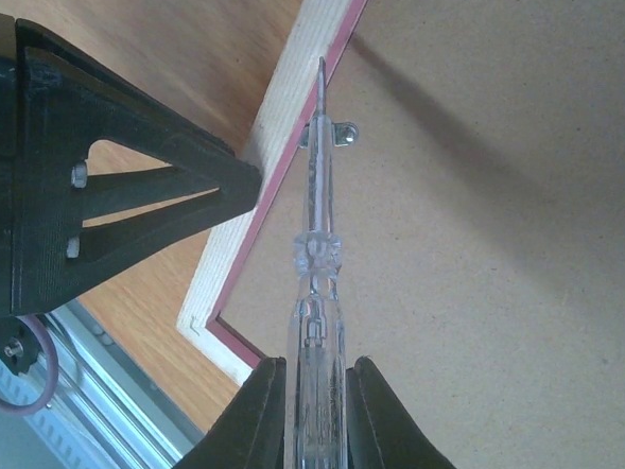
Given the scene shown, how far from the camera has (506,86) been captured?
0.386ft

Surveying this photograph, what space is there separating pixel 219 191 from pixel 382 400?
10.0 centimetres

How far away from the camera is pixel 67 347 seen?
28.8cm

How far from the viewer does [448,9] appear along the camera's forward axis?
0.391ft

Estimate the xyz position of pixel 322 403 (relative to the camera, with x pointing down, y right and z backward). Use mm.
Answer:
(32, 2, -80)

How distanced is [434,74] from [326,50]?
34 millimetres

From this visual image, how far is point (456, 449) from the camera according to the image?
0.518ft

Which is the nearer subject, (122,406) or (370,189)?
(370,189)

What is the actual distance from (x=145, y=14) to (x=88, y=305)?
0.590ft

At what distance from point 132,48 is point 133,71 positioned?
0.40 inches

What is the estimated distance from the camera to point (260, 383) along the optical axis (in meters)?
0.07

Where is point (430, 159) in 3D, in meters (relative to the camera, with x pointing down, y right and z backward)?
(-0.024, 0.038, -0.133)

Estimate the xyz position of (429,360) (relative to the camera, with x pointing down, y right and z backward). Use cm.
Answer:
(4.6, 4.3, -15.3)

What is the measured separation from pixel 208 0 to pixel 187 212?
3.53 inches

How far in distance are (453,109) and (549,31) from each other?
31 millimetres

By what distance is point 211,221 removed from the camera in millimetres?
145

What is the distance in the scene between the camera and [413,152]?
135 mm

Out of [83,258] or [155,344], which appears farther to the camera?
[155,344]

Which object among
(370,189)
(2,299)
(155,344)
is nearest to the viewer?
(2,299)

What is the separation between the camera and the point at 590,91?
110 mm

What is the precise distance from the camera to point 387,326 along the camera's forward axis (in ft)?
0.52

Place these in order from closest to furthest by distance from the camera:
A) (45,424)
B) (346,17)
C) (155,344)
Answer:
(346,17) < (155,344) < (45,424)

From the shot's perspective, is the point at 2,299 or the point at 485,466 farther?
the point at 485,466
